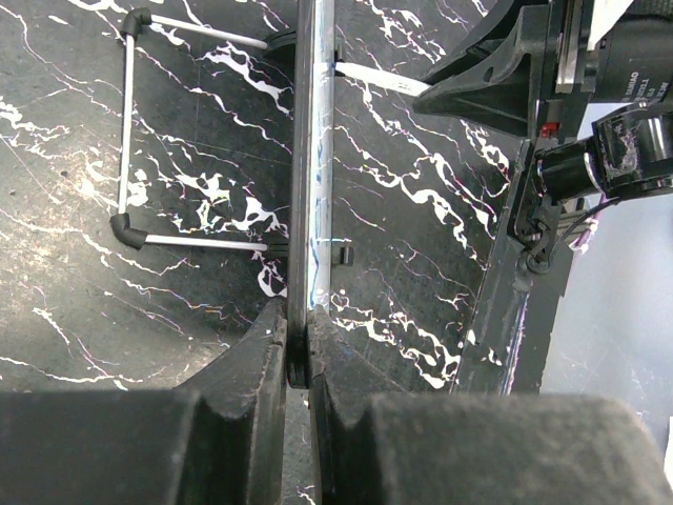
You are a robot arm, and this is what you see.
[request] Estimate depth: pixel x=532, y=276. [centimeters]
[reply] around 51.4 cm
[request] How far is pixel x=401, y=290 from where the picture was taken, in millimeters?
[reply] around 401 mm
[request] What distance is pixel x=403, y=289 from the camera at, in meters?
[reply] around 0.402 m
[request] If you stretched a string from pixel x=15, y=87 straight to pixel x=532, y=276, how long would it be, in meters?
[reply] around 0.496 m
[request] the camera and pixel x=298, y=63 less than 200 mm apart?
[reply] yes
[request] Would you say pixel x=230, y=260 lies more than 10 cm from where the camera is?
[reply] yes
